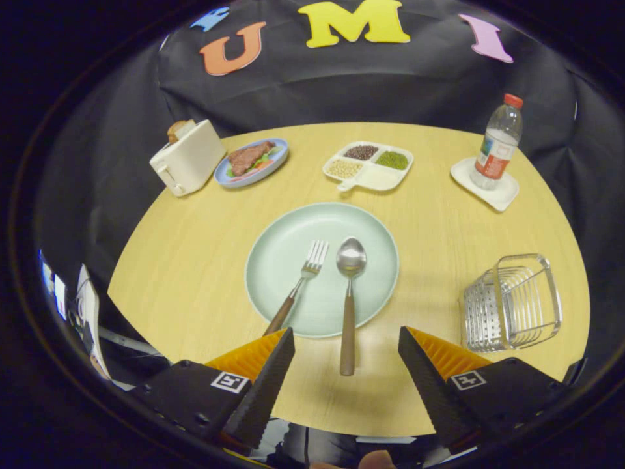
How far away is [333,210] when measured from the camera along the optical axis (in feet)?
1.041

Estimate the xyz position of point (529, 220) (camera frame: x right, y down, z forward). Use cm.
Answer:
(39.1, -3.5, 22.5)

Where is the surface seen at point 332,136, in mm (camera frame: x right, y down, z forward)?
(44, -319, 534)

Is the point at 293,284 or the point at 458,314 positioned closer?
the point at 458,314

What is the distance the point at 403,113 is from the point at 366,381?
851 millimetres

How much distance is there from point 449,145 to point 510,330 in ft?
1.686

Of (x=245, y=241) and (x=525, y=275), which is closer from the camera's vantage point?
(x=525, y=275)

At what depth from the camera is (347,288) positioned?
0.242 m

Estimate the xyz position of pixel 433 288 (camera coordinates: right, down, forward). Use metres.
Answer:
(0.147, 0.078, 0.221)

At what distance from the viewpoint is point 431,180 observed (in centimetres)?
34.1

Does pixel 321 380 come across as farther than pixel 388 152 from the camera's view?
No

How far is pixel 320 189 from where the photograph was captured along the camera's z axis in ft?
1.269

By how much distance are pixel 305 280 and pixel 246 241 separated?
0.140 metres

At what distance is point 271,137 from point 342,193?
433mm

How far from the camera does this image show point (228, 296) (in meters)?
0.287

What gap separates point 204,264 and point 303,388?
27.7cm

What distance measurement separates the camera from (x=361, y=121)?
66.8cm

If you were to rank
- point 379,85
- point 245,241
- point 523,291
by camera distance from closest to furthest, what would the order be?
point 523,291, point 245,241, point 379,85

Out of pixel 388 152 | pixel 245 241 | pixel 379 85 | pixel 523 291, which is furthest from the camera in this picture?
pixel 379 85

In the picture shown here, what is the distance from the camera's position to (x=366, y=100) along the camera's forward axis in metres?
0.586

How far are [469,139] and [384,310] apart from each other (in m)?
0.615

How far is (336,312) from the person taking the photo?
0.757 feet

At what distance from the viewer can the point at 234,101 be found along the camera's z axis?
2.201 ft
